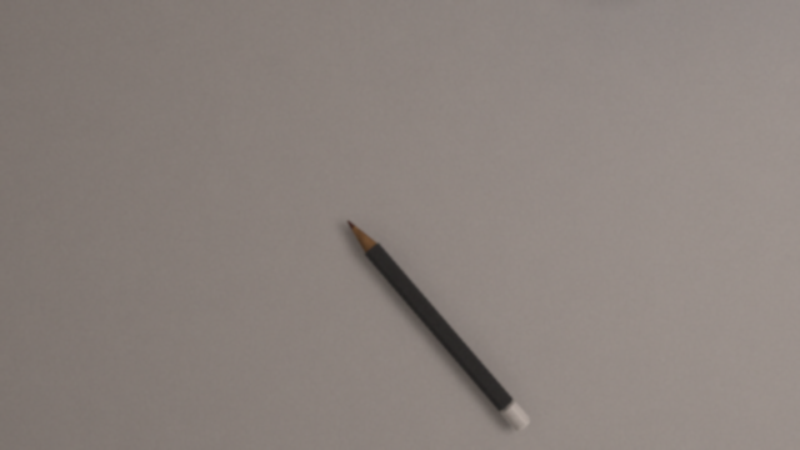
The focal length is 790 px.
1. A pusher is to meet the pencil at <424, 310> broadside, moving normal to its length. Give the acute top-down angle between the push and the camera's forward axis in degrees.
49°
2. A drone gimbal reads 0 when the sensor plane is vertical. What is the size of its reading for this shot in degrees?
84°
